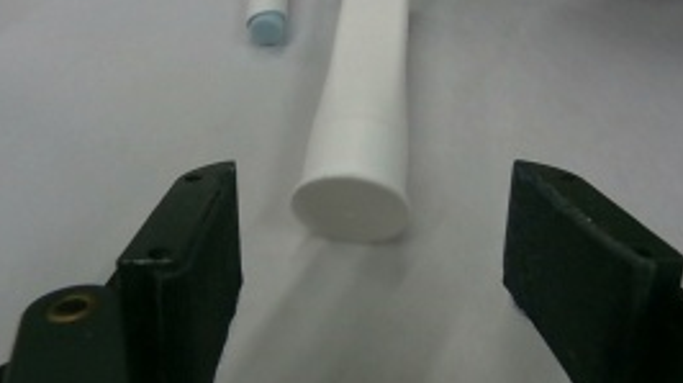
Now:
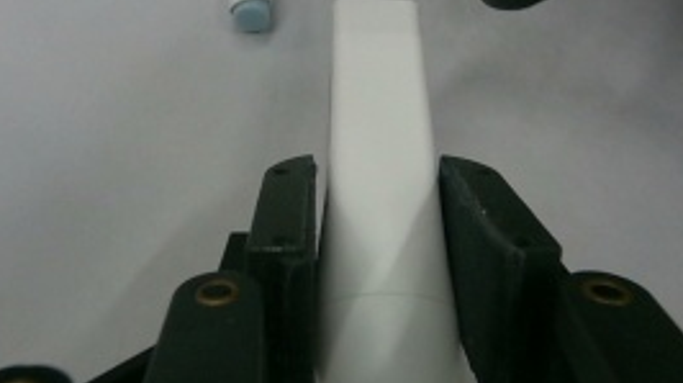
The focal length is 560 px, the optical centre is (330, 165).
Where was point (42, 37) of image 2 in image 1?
[75, 46]
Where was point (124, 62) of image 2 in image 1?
[147, 69]
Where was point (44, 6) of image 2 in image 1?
[80, 20]
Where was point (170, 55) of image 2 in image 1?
[190, 63]
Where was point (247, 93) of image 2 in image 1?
[258, 98]
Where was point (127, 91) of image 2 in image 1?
[147, 93]
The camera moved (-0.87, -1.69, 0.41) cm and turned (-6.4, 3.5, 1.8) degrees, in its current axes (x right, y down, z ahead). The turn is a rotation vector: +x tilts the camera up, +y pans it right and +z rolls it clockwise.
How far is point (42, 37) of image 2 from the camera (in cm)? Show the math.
In image 1: (75, 46)
Lens distortion: small
Corrected for the turn = (75, 46) rotated by (6.4, -3.5, -1.8) degrees = (19, -17)
Parallax in y = -17 - 37 = -54 px
Pixels from centre = -17 - 165 = -182 px
Depth = (focal length * move down - pixels from centre * move ahead) / parallax = (560 * (-1.69) - (-182) * 0.41) / (-54) = (-946.4 - (-74.62)) / (-54) = -871.78 / (-54) = 16.1 cm
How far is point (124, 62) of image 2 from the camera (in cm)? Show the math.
In image 1: (147, 69)
Lens distortion: small
Corrected for the turn = (147, 69) rotated by (6.4, -3.5, -1.8) degrees = (99, 7)
Parallax in y = 7 - 62 = -55 px
Pixels from centre = 7 - 165 = -158 px
Depth = (focal length * move down - pixels from centre * move ahead) / parallax = (560 * (-1.69) - (-158) * 0.41) / (-55) = (-946.4 - (-64.78)) / (-55) = -881.62 / (-55) = 16.0 cm
